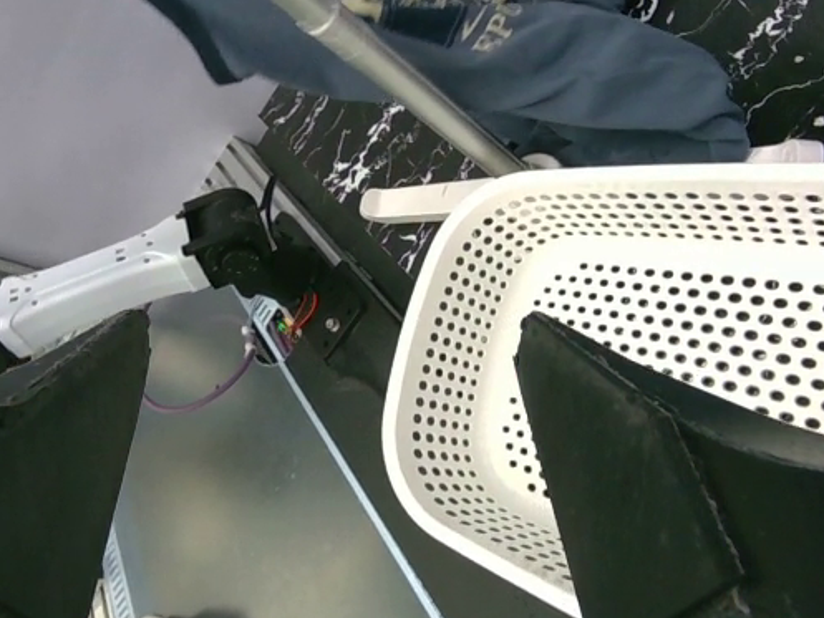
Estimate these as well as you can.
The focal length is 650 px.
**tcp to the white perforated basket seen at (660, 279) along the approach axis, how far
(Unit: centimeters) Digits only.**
17.1

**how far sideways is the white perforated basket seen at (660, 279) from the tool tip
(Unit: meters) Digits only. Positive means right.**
+0.218

